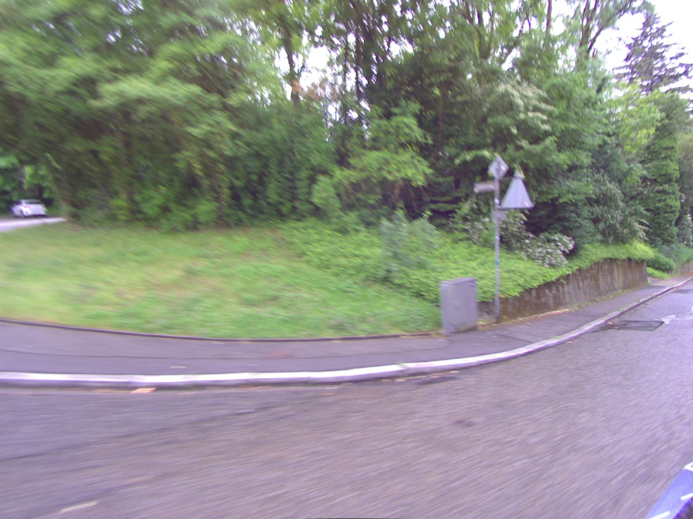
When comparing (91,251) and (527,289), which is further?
(527,289)

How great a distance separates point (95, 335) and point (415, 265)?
6.63 m

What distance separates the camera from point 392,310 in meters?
8.42

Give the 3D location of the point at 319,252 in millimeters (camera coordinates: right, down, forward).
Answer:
(-631, -160, 10325)

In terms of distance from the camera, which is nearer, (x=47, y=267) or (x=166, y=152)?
(x=47, y=267)

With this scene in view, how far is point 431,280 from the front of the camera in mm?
9765

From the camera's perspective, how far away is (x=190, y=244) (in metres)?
10.3

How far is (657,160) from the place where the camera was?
32979mm

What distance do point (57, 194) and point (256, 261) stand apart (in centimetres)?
725

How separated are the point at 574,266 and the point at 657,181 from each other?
26850 mm

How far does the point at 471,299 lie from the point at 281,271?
4068 millimetres

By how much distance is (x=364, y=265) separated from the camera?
9.92 meters

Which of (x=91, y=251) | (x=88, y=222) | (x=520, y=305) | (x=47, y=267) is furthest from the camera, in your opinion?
(x=88, y=222)

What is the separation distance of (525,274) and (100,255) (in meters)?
10.1

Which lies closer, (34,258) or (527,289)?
(34,258)

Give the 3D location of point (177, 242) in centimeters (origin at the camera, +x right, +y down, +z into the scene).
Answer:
(-402, -38, 1033)

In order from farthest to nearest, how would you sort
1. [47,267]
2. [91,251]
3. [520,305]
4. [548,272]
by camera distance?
[548,272] > [520,305] > [91,251] > [47,267]

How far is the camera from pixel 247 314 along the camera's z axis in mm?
7286

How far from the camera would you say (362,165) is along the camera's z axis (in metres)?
11.4

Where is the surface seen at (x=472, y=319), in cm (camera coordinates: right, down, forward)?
(260, 119, 881)

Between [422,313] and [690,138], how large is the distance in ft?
132

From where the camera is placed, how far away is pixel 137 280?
27.1 ft

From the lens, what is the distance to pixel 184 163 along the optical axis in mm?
11875
